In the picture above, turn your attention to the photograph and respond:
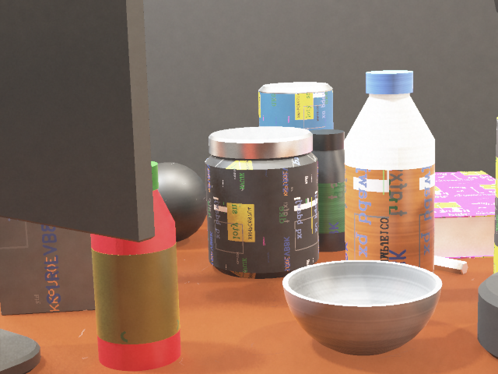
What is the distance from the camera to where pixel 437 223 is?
676mm

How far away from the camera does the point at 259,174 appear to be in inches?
24.53

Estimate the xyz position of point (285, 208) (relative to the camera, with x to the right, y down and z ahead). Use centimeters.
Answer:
(2.6, 1.5, 63.1)

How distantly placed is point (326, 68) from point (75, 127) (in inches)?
34.79

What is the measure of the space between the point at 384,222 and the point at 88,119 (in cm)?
29.4

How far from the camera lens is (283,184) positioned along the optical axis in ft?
2.058

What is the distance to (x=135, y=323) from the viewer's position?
47.8cm

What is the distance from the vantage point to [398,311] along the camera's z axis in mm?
467

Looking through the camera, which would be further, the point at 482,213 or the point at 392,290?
the point at 482,213

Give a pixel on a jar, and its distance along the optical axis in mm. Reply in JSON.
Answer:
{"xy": [261, 201], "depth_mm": 627}

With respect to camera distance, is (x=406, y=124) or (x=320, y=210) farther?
(x=320, y=210)

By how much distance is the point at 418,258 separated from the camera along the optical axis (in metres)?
0.579

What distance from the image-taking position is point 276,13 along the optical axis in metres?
1.160

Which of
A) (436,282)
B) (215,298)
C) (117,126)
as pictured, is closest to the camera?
(117,126)

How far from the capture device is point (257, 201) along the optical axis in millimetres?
627

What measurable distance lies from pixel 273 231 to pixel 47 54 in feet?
1.073

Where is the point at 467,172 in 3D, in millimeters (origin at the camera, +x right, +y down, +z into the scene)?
(205, -14, 850)

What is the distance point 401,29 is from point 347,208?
648 millimetres
